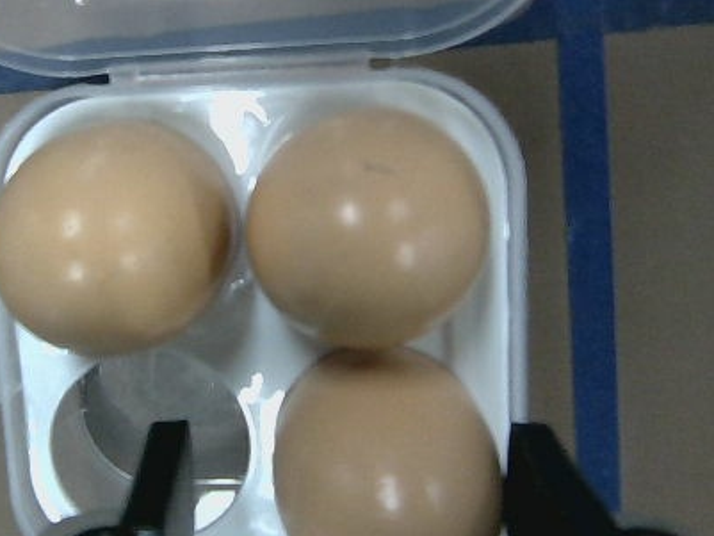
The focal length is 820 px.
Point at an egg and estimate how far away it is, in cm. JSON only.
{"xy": [387, 463], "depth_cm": 13.6}
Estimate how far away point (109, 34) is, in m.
0.185
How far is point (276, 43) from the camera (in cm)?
18.2
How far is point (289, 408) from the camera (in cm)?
15.5
